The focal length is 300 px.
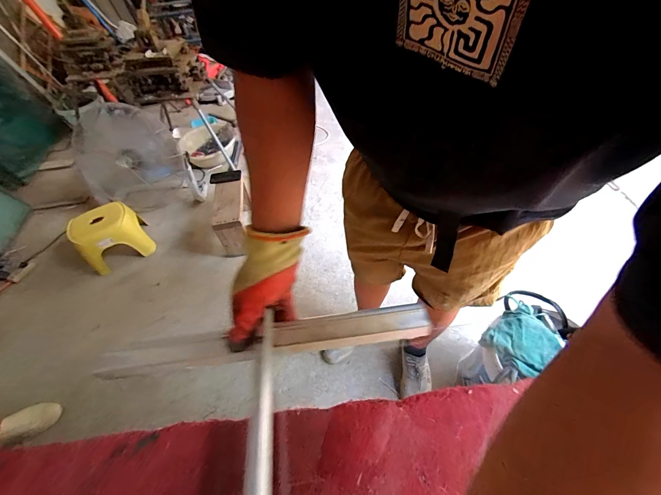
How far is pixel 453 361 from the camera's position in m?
1.170

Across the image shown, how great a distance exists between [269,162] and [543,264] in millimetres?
994

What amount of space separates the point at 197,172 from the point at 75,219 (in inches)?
27.04

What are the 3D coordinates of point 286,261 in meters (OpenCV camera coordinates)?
(-0.059, 0.019, 0.401)

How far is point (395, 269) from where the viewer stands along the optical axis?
845mm

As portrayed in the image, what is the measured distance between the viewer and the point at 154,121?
2.068m

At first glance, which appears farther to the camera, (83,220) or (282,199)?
(83,220)

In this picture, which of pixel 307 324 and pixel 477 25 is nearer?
pixel 477 25

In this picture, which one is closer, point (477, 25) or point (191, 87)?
point (477, 25)

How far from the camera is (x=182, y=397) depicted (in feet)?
3.752

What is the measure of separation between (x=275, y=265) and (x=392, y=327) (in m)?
0.181

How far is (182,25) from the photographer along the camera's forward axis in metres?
2.106

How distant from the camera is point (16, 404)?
4.379 ft

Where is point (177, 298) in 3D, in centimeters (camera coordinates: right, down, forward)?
(-74.0, 24.8, 144.2)

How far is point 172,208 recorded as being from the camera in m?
1.775

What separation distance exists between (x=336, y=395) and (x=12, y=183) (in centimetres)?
241.1

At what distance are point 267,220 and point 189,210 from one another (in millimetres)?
1587

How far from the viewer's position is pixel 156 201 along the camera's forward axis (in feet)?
5.912

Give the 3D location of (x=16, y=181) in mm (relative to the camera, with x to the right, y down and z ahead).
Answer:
(-2081, -440, 1983)

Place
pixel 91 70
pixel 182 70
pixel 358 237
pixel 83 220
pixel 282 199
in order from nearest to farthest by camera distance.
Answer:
pixel 282 199 → pixel 358 237 → pixel 83 220 → pixel 182 70 → pixel 91 70

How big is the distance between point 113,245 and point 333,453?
1621mm

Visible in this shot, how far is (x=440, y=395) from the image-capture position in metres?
0.392

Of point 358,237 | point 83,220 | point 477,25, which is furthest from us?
point 83,220
